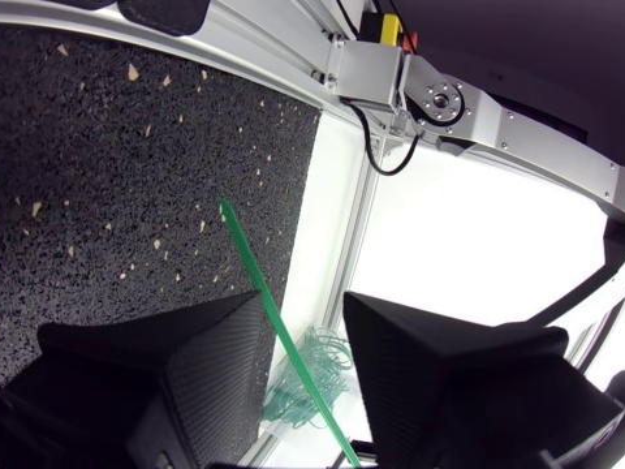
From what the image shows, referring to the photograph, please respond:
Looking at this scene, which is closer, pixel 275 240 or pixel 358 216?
pixel 275 240

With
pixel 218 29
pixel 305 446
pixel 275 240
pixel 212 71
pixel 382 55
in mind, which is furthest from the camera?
pixel 305 446

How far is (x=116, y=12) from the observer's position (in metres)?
0.059

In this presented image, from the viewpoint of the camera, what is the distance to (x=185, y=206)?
6.41 inches

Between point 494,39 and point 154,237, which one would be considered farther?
point 494,39

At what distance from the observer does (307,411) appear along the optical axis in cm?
43.5

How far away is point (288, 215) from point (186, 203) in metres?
0.154

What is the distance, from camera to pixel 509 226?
0.590 metres

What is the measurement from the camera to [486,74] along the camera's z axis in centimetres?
199.7

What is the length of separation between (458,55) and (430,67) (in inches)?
101.49

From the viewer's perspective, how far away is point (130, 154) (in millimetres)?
115

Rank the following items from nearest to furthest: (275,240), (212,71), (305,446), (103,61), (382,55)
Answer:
(103,61) < (212,71) < (382,55) < (275,240) < (305,446)

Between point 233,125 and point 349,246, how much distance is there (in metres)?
0.556

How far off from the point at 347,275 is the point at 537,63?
230.6 centimetres

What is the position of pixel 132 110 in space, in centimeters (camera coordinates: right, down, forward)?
(-8.1, -5.5, 10.6)

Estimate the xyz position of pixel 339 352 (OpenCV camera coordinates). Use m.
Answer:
(0.053, 0.233, 0.552)

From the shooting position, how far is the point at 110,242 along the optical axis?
0.118m

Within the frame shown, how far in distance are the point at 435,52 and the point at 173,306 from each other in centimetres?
277.6

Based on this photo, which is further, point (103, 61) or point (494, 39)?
point (494, 39)

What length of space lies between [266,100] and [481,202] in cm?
58.6

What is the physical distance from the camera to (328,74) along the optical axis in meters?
0.227

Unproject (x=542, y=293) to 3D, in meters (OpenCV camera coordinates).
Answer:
(0.591, 0.161, 0.583)

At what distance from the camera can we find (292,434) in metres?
0.465
